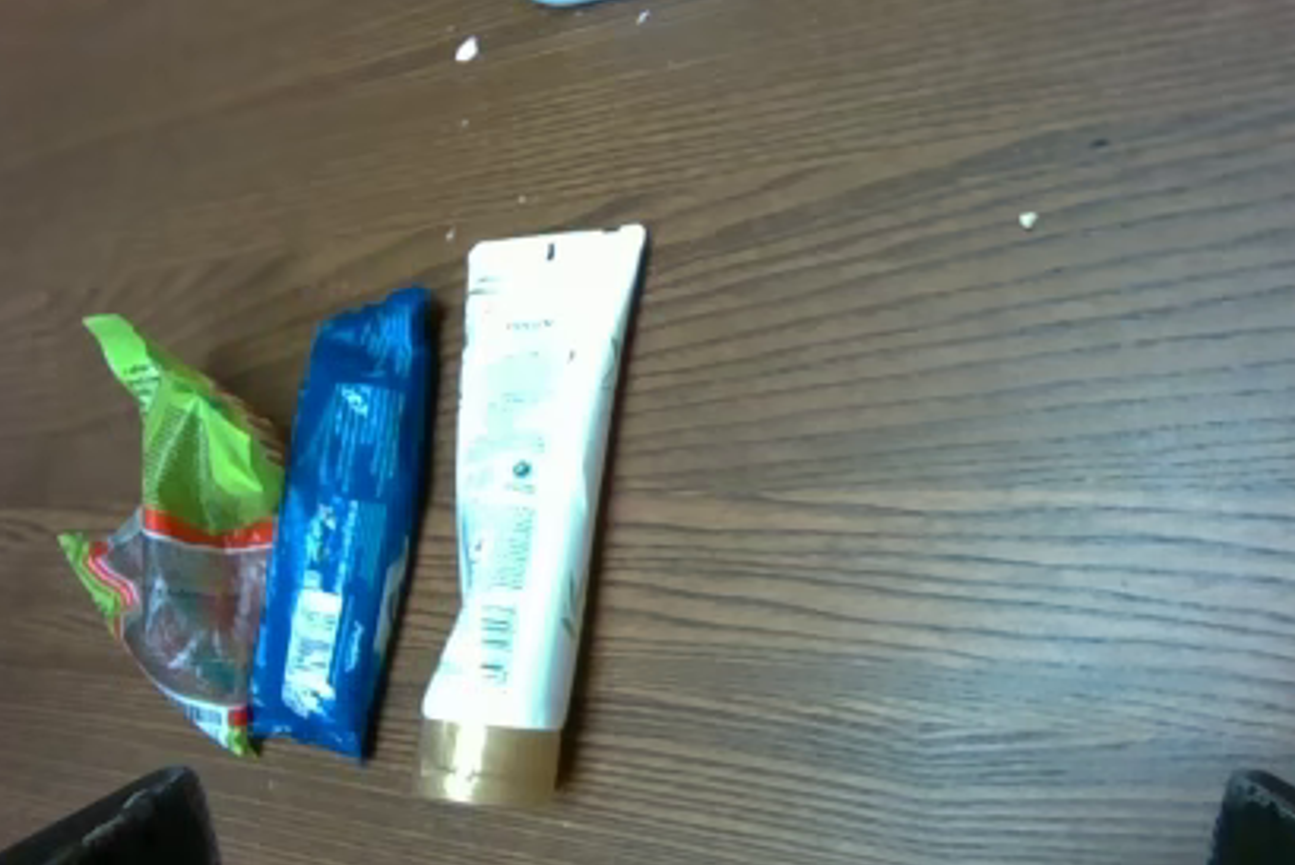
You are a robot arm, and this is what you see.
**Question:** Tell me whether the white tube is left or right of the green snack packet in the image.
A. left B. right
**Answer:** B. right

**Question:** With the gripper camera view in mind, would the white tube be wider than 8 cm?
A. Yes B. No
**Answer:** B. No

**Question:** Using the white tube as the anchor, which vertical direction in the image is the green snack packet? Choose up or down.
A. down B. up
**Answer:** A. down

